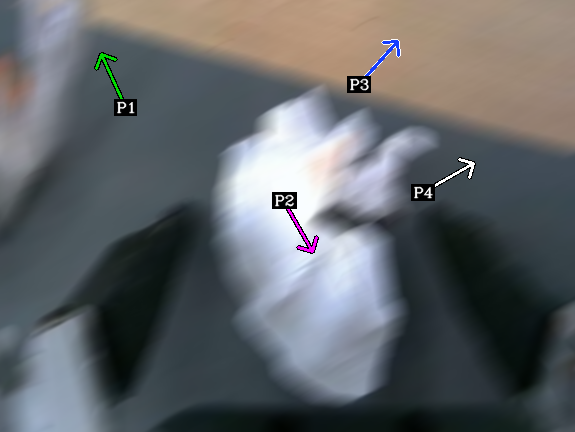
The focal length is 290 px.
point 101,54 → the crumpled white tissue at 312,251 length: 12.9 cm
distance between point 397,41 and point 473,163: 7.0 cm
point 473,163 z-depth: 14.4 cm
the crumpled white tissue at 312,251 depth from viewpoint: 9.2 cm
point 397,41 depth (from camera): 17.1 cm
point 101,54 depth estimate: 14.1 cm
